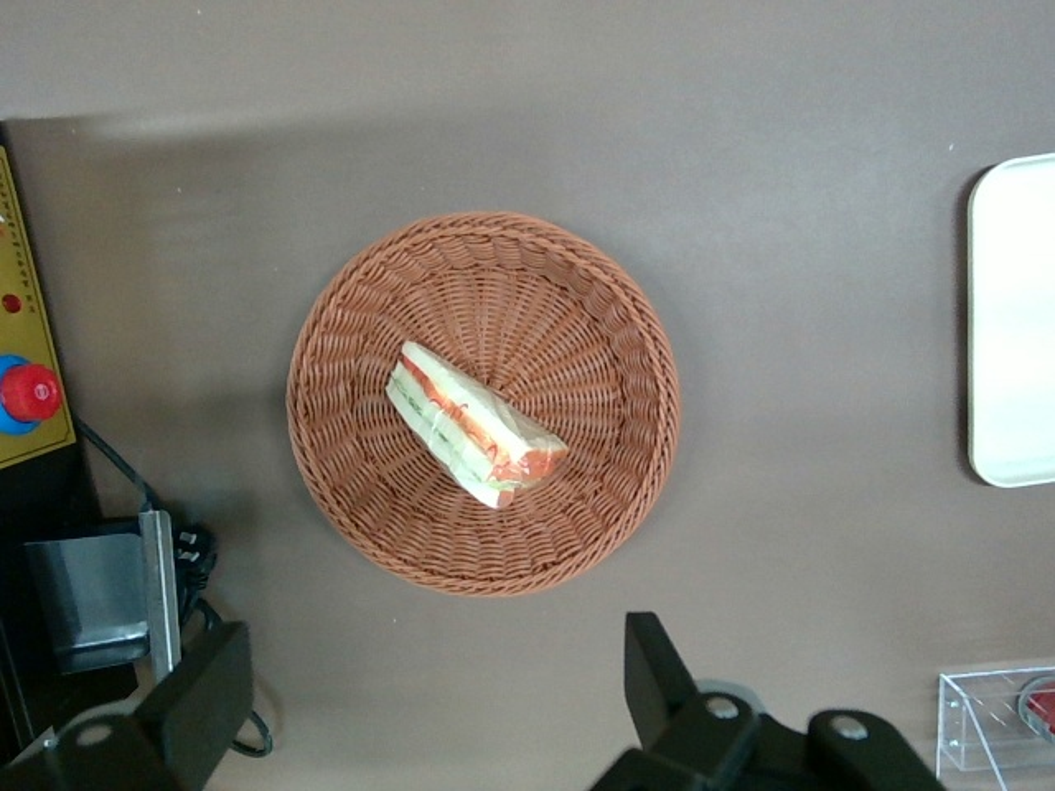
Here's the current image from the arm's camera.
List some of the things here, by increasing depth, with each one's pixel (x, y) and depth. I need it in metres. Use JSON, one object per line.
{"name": "wrapped sandwich", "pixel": [490, 449], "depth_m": 0.420}
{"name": "yellow emergency stop box", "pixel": [25, 332], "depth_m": 0.477}
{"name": "brown wicker basket", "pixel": [529, 308], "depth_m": 0.506}
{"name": "white tray", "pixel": [1011, 228], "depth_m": 0.507}
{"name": "clear acrylic box", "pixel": [984, 744], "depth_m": 0.596}

